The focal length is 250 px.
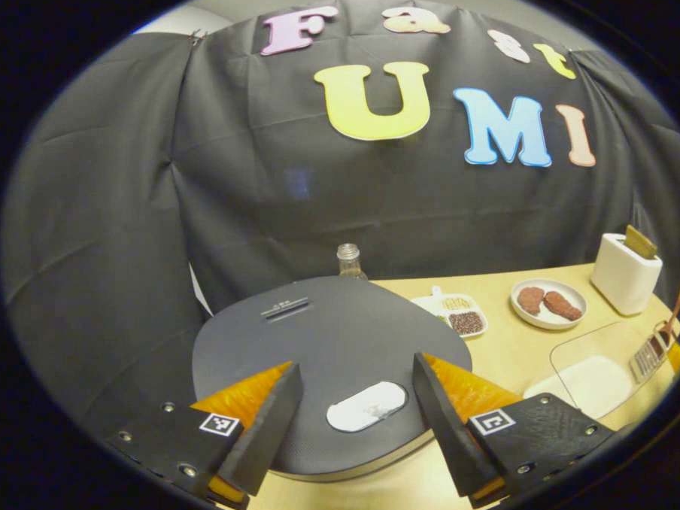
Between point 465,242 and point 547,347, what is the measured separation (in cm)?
44.6

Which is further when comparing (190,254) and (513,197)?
(190,254)

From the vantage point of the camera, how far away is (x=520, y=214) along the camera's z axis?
61.0cm

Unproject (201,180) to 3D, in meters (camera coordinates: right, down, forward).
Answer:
(-0.455, -0.275, 0.657)

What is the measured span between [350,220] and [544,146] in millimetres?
733

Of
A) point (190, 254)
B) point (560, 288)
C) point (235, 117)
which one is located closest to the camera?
point (560, 288)

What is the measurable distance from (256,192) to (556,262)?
1125mm

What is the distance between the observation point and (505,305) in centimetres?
49.0

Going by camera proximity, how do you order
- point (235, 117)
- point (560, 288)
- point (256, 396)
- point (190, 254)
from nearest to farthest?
point (256, 396) → point (560, 288) → point (235, 117) → point (190, 254)

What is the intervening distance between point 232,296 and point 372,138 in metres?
0.766

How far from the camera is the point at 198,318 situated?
27.26 inches

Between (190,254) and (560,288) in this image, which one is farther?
(190,254)

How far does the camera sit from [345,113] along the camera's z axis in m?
0.564

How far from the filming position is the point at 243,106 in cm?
56.9

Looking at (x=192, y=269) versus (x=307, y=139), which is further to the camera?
(x=192, y=269)

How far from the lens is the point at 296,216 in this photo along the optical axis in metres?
0.697

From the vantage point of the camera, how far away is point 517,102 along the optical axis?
45.1 centimetres

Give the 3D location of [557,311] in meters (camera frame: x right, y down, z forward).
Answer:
(0.512, 0.154, 0.379)

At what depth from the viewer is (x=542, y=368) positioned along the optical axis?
275 millimetres

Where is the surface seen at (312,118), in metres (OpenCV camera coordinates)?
(-0.085, -0.438, 0.576)

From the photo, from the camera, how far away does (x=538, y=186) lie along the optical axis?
559 millimetres

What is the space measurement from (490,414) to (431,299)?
532 mm

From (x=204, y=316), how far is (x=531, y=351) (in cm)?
96.6
